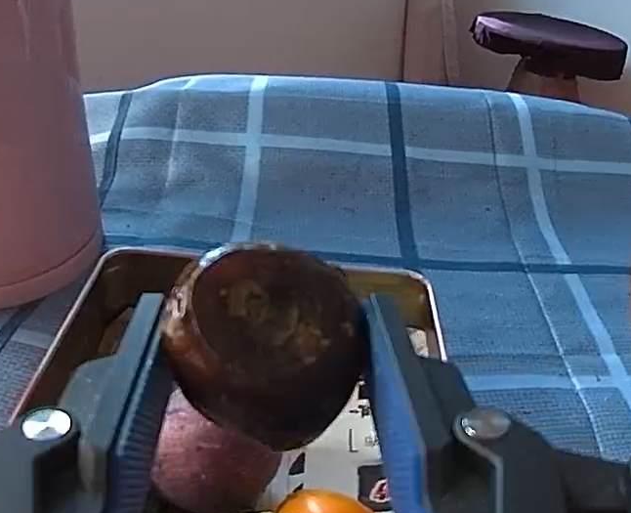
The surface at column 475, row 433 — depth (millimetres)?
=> About 82 millimetres.
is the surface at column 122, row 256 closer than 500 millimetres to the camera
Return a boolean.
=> True
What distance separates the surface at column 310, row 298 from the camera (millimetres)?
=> About 111 millimetres.
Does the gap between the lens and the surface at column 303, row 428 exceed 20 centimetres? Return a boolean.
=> False
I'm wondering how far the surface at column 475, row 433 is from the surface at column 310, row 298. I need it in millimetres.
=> About 42 millimetres.
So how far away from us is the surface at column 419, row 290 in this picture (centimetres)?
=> About 26.6 centimetres.
